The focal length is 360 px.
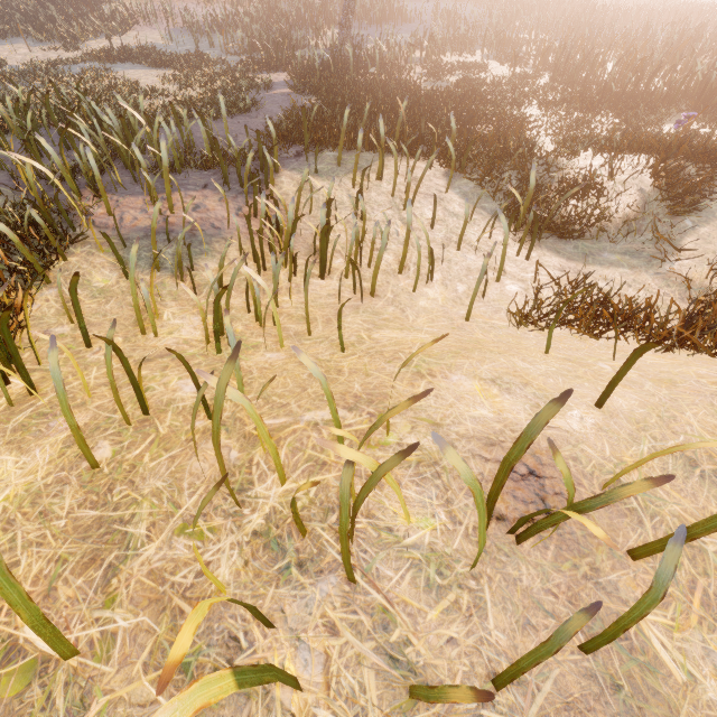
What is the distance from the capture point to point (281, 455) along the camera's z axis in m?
2.36

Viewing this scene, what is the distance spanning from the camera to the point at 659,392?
304 cm

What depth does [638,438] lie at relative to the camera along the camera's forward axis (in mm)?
2455

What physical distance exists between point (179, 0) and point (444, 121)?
102 ft

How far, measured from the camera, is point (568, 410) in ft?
8.52

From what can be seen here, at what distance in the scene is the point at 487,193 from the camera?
288 inches

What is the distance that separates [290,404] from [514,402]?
170cm

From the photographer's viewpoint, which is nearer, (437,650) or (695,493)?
(437,650)

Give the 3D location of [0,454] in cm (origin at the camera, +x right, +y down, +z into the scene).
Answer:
(-240, 64, 240)

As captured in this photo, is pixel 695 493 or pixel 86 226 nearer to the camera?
pixel 695 493

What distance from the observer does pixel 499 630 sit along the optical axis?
61.3 inches

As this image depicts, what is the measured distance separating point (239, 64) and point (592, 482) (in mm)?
19575

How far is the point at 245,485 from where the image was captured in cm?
219

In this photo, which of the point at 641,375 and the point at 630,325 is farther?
the point at 630,325

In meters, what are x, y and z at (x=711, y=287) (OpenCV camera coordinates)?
(5.08, -1.02, 5.15)

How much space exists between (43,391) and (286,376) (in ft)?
6.46

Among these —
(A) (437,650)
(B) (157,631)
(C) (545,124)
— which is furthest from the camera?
(C) (545,124)

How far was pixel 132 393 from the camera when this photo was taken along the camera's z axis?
9.86 feet

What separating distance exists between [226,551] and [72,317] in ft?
12.5

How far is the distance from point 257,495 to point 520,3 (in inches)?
1460

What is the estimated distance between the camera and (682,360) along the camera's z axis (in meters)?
3.85

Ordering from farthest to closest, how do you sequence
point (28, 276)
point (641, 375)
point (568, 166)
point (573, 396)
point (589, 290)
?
point (568, 166), point (589, 290), point (28, 276), point (641, 375), point (573, 396)

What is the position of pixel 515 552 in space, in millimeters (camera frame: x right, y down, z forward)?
(779, 962, 1773)
